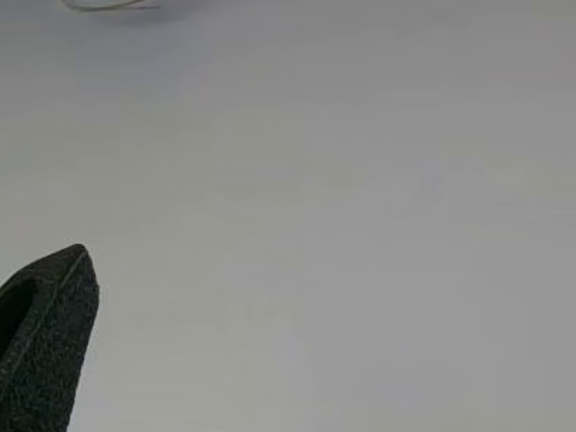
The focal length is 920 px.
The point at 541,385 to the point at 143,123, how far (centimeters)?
Approximately 23.7 cm.

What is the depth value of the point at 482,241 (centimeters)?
Approximately 33.4 cm.

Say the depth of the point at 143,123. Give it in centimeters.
Approximately 43.8 cm.

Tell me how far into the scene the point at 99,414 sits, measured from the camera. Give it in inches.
Approximately 11.4 in.

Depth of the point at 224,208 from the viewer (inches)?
Approximately 14.6 in.

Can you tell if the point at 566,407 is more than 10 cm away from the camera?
Yes.

